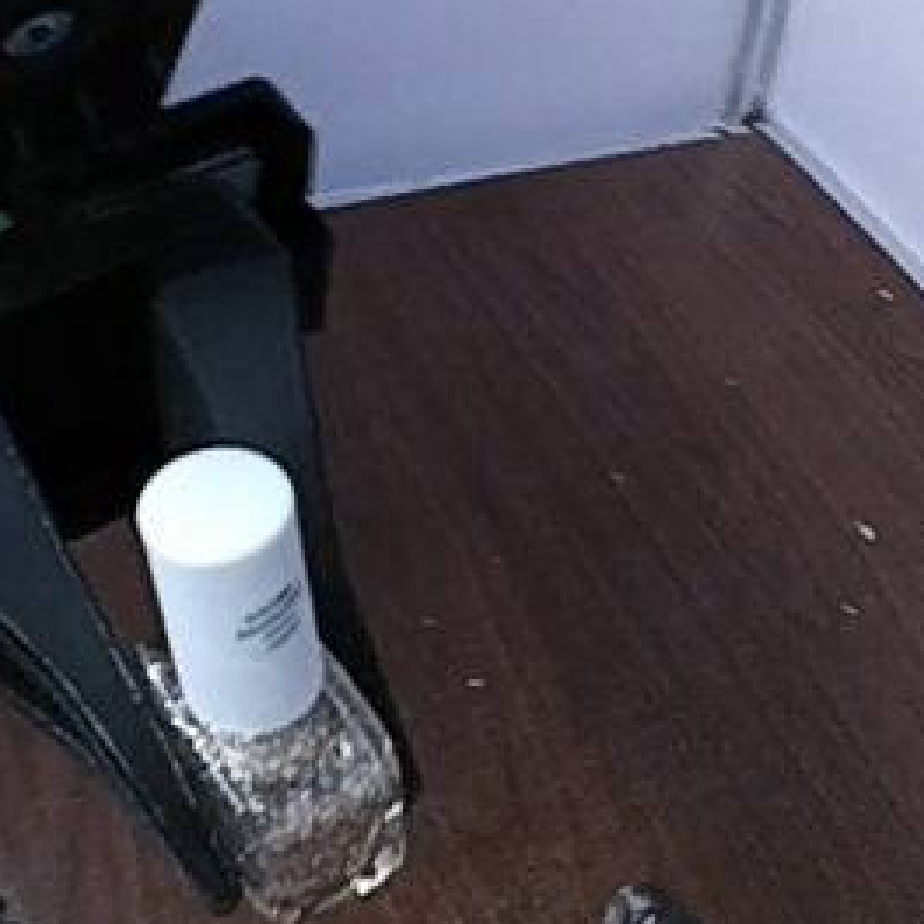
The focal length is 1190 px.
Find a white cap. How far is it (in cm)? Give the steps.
Location: (218, 516)
Opposite edges: (163, 610), (302, 573)
Apparent span = √((302 - 163)² + (610 - 573)²) = 144 px
True span ≈ 1.5 cm
Distance from the camera = focal length × true span / apparent span = 1190 × 1.5 / 144 = 12.4 cm
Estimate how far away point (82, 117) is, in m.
0.13
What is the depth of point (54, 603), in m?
0.14
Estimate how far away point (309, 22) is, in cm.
76.6
